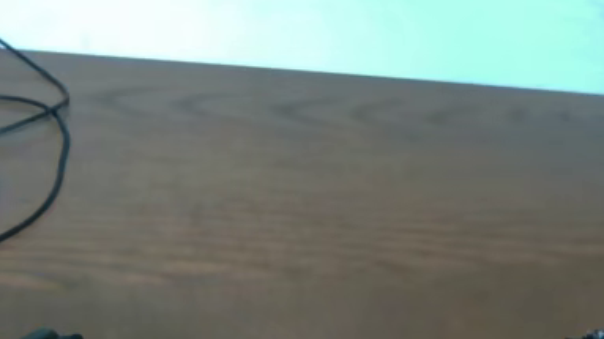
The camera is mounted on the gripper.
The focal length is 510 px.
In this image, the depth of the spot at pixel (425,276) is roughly 426 millimetres.
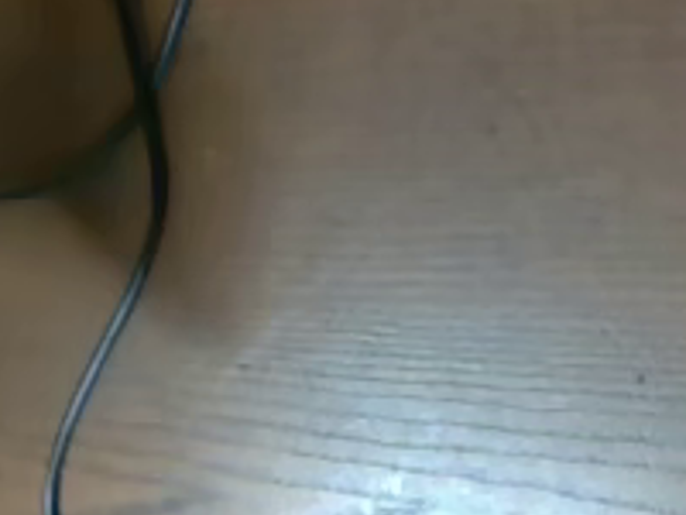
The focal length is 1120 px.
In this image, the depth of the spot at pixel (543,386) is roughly 374 millimetres.
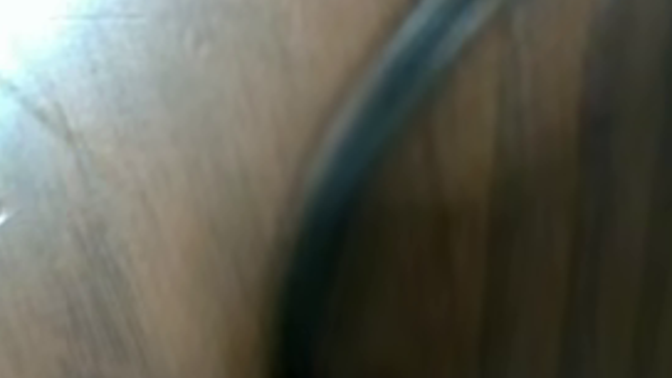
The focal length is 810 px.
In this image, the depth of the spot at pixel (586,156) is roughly 75 millimetres.
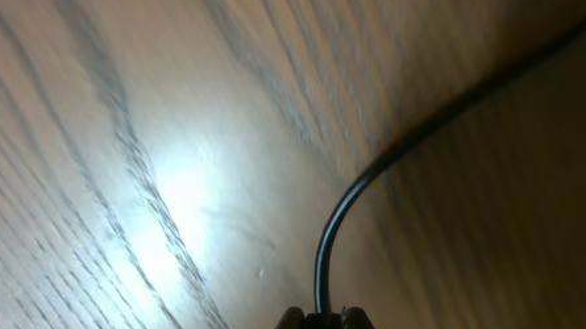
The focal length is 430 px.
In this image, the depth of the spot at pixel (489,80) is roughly 142 millimetres.
